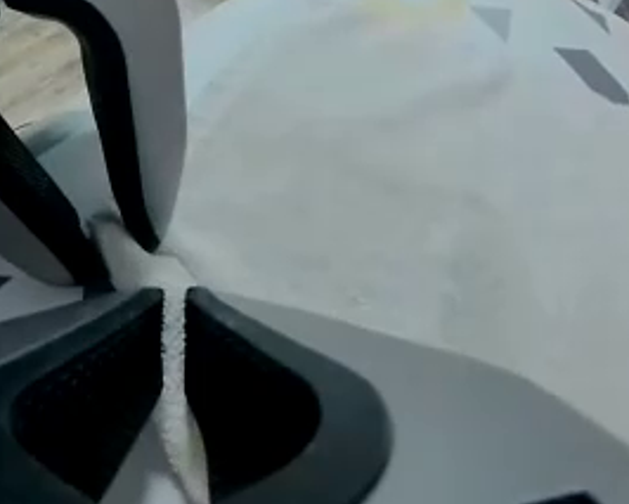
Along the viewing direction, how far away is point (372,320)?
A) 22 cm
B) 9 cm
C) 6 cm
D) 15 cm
D)
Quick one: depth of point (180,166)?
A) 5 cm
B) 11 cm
B)
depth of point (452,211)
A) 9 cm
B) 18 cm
B)
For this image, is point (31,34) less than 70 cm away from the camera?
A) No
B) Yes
A)
